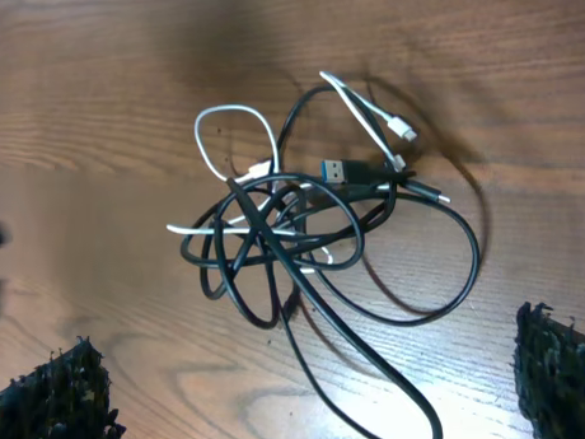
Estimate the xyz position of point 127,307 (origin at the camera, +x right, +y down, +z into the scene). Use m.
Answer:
(-0.194, 0.103, 0.486)

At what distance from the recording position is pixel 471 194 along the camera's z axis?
28.8 centimetres

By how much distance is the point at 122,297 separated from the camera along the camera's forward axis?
0.492 metres

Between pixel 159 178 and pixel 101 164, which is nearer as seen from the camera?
pixel 159 178

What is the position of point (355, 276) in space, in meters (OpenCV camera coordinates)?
(0.051, 0.046, 0.335)

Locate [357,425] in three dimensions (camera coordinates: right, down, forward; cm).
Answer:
(5.3, 16.8, 33.5)

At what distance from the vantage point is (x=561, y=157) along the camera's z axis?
260 millimetres

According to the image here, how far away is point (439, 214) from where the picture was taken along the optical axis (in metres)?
0.300

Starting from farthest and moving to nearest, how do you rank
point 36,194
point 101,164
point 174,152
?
point 36,194, point 101,164, point 174,152

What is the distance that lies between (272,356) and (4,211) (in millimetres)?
523

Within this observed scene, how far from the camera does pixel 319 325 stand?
1.158 feet

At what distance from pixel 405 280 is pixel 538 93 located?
0.513 feet

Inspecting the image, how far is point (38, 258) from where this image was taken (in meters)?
0.588

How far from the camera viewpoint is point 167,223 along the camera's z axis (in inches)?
17.67

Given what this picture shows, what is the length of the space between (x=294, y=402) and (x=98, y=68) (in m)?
0.450

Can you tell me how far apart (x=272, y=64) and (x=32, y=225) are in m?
0.449

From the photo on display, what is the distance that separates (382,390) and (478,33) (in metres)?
0.273

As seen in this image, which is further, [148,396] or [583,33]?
[148,396]

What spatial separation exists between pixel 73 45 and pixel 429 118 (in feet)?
1.578

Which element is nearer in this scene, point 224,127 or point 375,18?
point 375,18

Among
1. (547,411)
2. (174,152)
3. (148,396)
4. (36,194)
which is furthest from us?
(36,194)

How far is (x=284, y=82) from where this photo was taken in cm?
36.8

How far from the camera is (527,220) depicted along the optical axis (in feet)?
0.886
